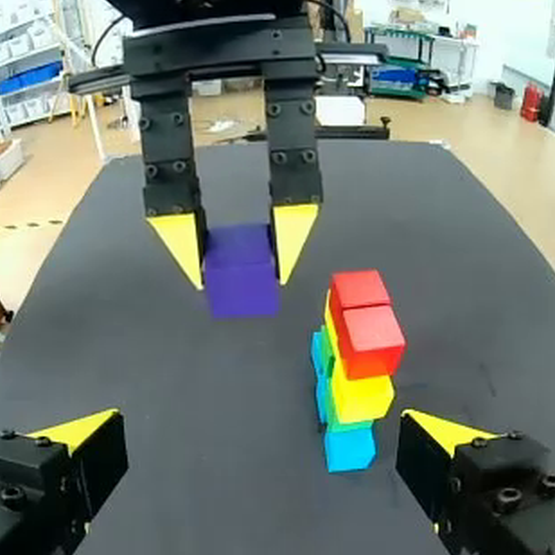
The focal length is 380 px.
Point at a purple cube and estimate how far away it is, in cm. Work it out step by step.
Location: (241, 286)
Edge pixels: (237, 227), (244, 316)
Size in pixels = √((244 − 237)² + (316 − 227)²) = 89 px
True size ≈ 4.1 cm
Distance from the camera = focal length × true size / size in pixels = 380 × 4.1 / 89 = 17.5 cm
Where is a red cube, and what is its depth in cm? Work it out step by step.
Location: (369, 331)
Edge pixels: (365, 308), (377, 375)
Size in pixels = √((377 − 365)² + (375 − 308)²) = 68 px
True size ≈ 3.9 cm
Distance from the camera = focal length × true size / size in pixels = 380 × 3.9 / 68 = 21.8 cm
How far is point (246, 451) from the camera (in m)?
0.269
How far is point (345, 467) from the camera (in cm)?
24.9
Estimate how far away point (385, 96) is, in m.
3.685
